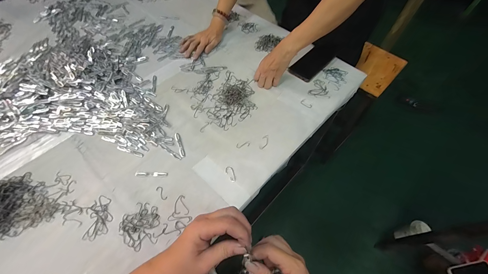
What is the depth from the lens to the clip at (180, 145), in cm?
54.3
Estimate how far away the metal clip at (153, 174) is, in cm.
50.3
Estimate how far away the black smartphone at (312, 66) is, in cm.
70.9
